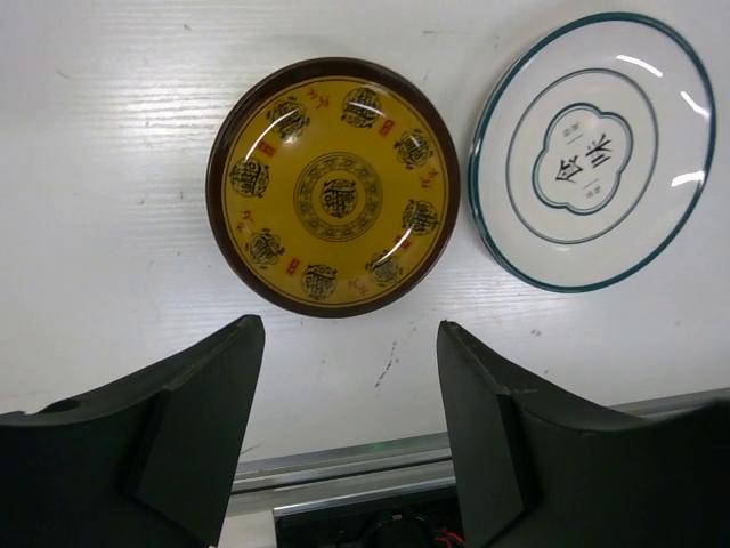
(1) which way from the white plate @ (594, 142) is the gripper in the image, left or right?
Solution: left
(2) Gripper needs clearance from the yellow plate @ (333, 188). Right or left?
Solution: right
